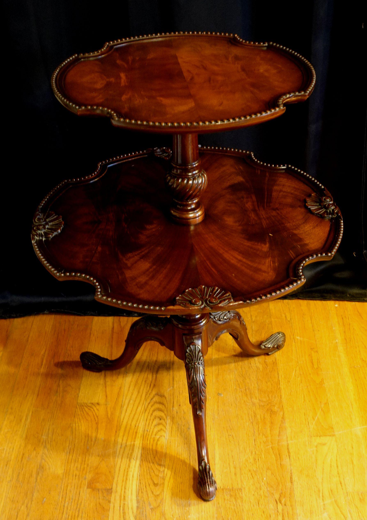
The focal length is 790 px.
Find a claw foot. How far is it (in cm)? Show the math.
Pixel: (206, 482)
Edge pixels: (203, 458), (208, 501)
Size in the image = √((208 - 203)² + (501 - 458)²) = 43 px
Real size ≈ 9.7 cm
Depth = focal length × real size / size in the image = 790 × 9.7 / 43 = 178.2 cm
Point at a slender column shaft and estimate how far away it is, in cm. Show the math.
Pixel: (186, 180)
Edge pixels: (184, 133), (187, 224)
Size in the image = √((187 - 184)² + (224 - 133)²) = 91 px
Real size ≈ 19.5 cm
Depth = focal length × real size / size in the image = 790 × 19.5 / 91 = 169.3 cm
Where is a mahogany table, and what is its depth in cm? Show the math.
Pixel: (185, 198)
Edge pixels: (181, 32), (203, 497)
Size in the image = √((203 - 181)² + (497 - 32)²) = 466 px
Real size ≈ 100.1 cm
Depth = focal length × real size / size in the image = 790 × 100.1 / 466 = 169.7 cm
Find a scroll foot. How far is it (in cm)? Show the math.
Pixel: (132, 344)
Edge pixels: (86, 369), (168, 322)
Size in the image = √((168 - 86)² + (369 - 322)²) = 95 px
Real size ≈ 23.7 cm
Depth = focal length × real size / size in the image = 790 × 23.7 / 95 = 197.1 cm
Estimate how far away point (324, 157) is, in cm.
224.0
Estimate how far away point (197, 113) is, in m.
1.481
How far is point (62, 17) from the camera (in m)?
1.958
